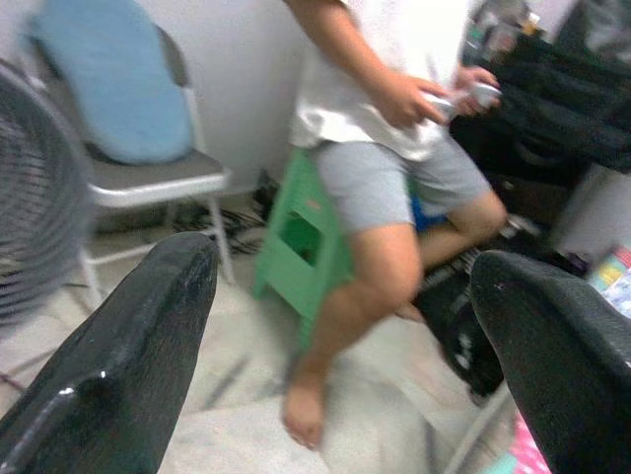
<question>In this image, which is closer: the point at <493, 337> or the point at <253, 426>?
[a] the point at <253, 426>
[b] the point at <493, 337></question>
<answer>b</answer>
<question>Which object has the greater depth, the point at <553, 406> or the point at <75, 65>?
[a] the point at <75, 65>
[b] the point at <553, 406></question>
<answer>a</answer>
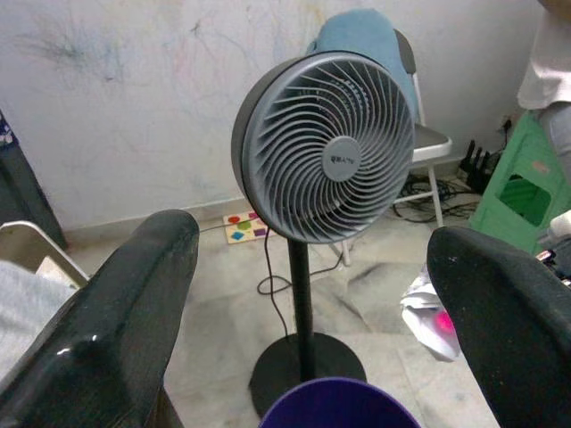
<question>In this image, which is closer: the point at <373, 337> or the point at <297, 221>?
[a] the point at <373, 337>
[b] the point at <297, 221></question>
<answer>b</answer>
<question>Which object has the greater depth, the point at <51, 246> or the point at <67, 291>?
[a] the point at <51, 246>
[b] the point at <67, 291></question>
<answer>a</answer>
